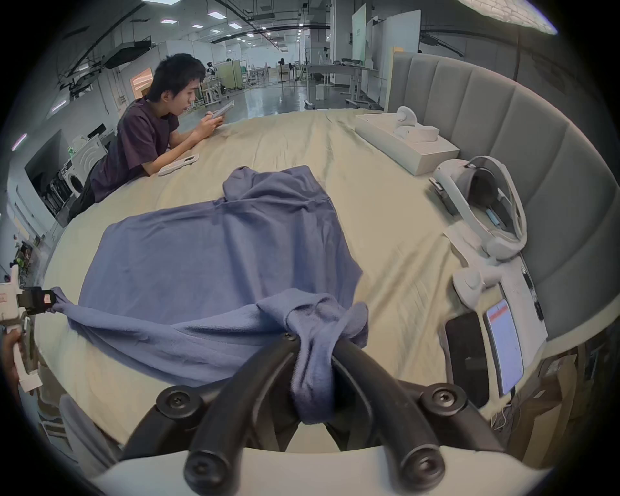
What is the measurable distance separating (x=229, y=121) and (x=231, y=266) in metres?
3.122

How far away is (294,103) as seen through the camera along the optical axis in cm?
262.7

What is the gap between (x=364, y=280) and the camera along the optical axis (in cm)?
24.1

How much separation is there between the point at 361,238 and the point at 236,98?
5.414m

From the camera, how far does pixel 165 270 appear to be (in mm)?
253

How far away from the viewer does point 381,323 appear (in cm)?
20.7

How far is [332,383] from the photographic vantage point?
0.071 m

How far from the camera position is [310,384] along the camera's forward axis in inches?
2.92

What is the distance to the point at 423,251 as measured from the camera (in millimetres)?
263

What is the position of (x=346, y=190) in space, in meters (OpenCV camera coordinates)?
(0.072, -0.113, 0.347)

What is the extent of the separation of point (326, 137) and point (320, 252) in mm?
424

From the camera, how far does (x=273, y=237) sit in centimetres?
27.8

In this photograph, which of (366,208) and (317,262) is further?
(366,208)

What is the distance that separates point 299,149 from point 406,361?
0.517 m

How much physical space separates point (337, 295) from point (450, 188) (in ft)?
1.030

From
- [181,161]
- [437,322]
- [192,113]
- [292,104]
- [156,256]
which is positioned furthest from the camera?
[192,113]

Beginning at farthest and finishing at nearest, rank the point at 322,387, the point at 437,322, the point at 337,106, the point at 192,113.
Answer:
the point at 192,113 > the point at 337,106 > the point at 437,322 > the point at 322,387

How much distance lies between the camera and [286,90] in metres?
3.487

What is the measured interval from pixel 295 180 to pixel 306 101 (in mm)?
3166

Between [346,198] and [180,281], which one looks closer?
[180,281]

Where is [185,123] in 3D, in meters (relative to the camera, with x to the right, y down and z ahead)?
(-2.664, -2.660, 2.735)

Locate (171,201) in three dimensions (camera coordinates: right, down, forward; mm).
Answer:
(-342, -117, 361)

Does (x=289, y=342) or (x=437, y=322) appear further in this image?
(x=437, y=322)
